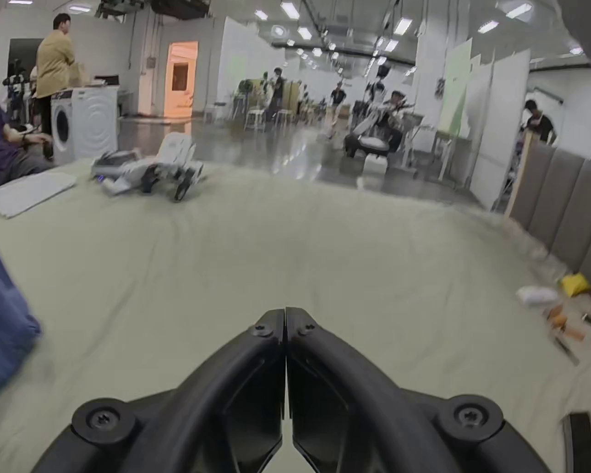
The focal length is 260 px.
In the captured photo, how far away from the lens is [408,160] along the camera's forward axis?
385.7 cm

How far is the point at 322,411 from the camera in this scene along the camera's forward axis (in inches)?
2.99

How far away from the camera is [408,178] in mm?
3257

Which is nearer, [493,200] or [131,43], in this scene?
[493,200]

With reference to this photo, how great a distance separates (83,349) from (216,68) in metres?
7.257

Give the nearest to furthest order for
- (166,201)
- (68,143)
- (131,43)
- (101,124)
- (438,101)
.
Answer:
(166,201), (68,143), (101,124), (438,101), (131,43)

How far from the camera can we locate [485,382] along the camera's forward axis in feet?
0.934

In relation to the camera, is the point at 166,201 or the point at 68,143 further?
the point at 68,143

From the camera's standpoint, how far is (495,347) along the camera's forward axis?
1.109 feet

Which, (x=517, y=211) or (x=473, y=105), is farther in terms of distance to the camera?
(x=473, y=105)

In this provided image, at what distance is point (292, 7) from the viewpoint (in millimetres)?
5094

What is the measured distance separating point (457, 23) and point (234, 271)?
659.5 centimetres

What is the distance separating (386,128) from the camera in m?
3.939

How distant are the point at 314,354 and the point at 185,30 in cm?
812.7

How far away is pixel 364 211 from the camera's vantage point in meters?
0.785

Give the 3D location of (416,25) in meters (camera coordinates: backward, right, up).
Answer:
(-4.568, 3.115, 5.121)

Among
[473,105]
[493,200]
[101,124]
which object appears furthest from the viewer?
[473,105]

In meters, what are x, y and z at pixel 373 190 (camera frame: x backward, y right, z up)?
(-2.624, 0.818, 0.469)

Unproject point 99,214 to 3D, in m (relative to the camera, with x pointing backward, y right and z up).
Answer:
(-0.546, -0.505, 0.038)

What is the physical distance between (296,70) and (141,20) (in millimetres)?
4772

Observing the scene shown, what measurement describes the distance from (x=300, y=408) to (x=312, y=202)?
73.7cm

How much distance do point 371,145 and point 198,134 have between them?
3096 mm

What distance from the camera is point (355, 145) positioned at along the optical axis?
366.8cm
